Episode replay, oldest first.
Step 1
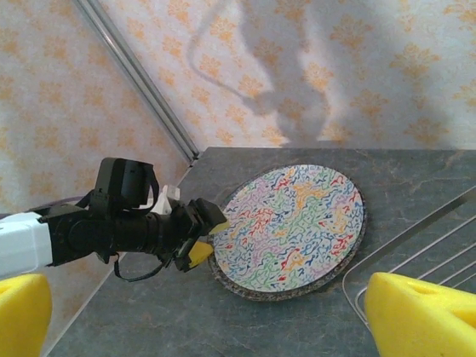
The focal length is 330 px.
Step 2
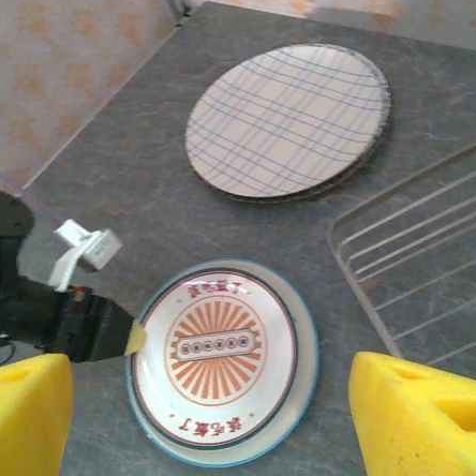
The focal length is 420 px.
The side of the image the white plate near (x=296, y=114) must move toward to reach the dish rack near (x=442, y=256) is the right.
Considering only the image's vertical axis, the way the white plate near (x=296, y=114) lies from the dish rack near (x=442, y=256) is up.
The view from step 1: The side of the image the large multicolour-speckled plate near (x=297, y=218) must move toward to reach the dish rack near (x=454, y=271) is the right.
